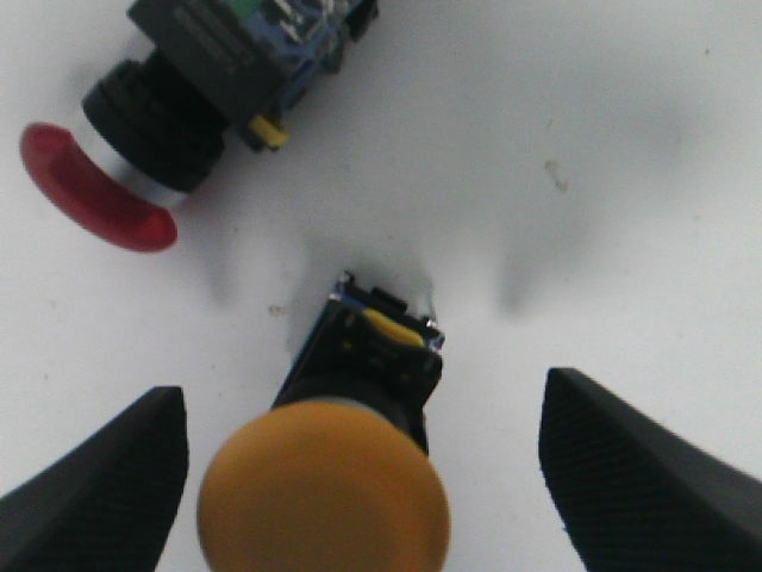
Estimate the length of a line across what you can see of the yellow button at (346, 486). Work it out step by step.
True size: about 3.6 cm
Endpoints: (203, 486), (442, 486)
Apparent size = 442 - 203 = 239 px
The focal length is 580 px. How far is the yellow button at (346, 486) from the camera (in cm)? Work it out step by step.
Distance from the camera = focal length * true size / apparent size = 580 * 3.6 / 239 = 8.7 cm
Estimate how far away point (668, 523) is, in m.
0.075
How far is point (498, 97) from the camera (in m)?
0.148
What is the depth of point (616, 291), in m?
0.159
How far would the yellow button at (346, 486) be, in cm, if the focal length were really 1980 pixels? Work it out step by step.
Distance from the camera = focal length * true size / apparent size = 1980 * 3.6 / 239 = 29.8 cm
